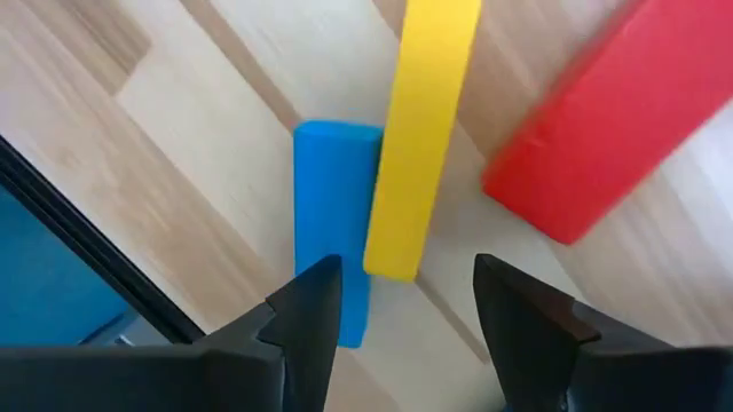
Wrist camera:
Query: After applying np.flipud to the image, which would appear lower, the blue block at (332, 218) or the red block at (601, 136)?
Result: the red block
Query: In 'from the camera, the red block at (601, 136) is on the ___ of the blue block at (332, 218)', which option is incorrect, right or left?
Result: left
Query: In OpenGL-style texture coordinates with v = 0 at the bottom of the image, which has the smaller v, the red block at (601, 136) or the blue block at (332, 218)?
Result: the blue block
Query: To bring the red block at (601, 136) and the gripper together by moving only the red block at (601, 136), which way should it go in the camera view: left or right?
Result: left
